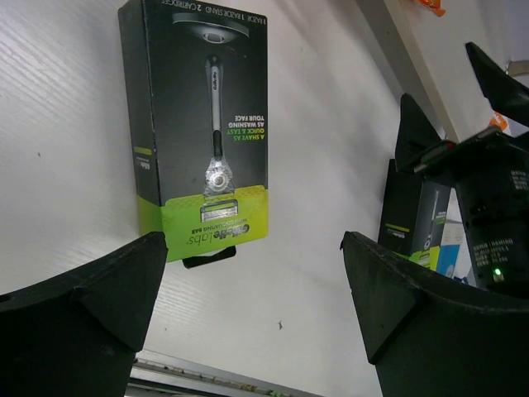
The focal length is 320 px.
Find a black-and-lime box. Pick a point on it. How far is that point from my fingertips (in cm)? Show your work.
Where the fingertips would meet: pixel (254, 238), depth ≈ 14.9 cm
Black-and-lime box: pixel (195, 57), depth ≈ 21.7 cm
Ahead = object depth - fingertip depth = 21.7 - 14.9 = 6.8 cm
Right of the fingertips ≈ -4.2 cm
Down from the fingertips ≈ -11.4 cm
Total distance = √(ahead² + right² + down²) = √(6.8² + (-4.2)² + (-11.4)²) = 13.9 cm
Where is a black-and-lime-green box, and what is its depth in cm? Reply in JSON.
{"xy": [416, 203], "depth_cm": 44.9}
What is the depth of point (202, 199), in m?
0.242
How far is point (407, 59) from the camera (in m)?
0.455
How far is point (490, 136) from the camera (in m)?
0.250
